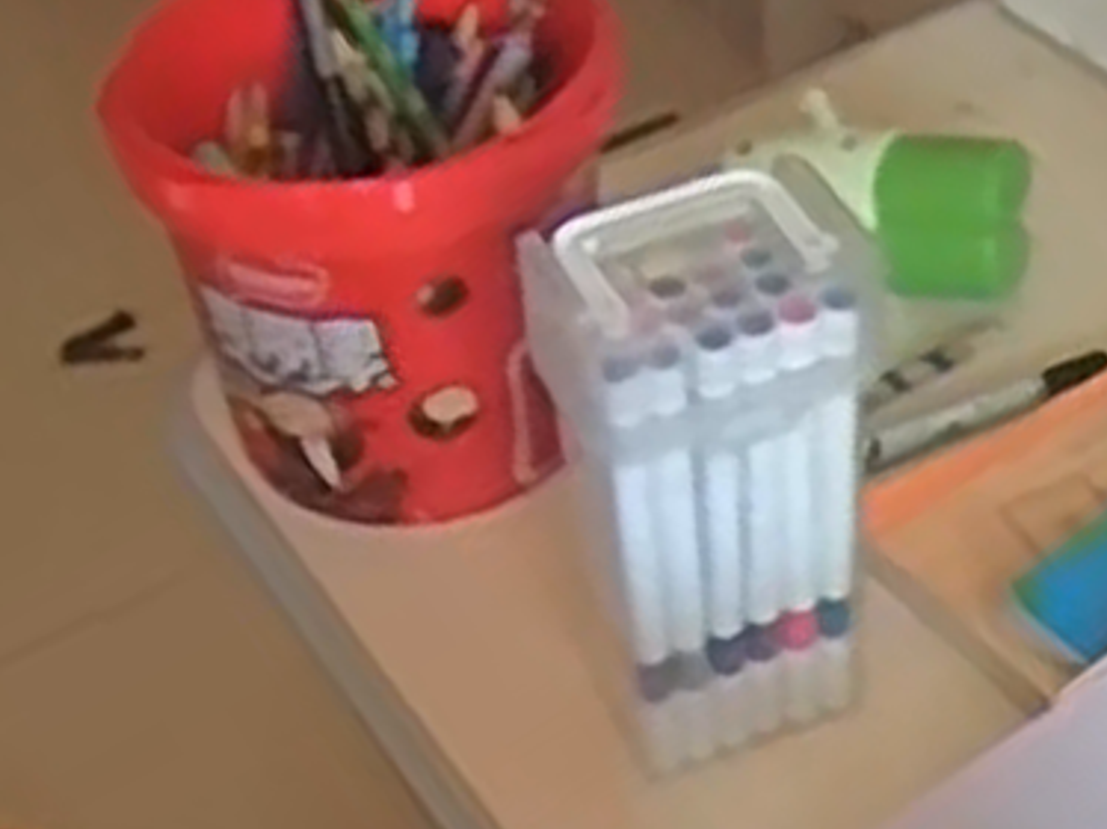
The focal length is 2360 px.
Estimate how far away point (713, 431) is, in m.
0.541
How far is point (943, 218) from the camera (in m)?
0.670
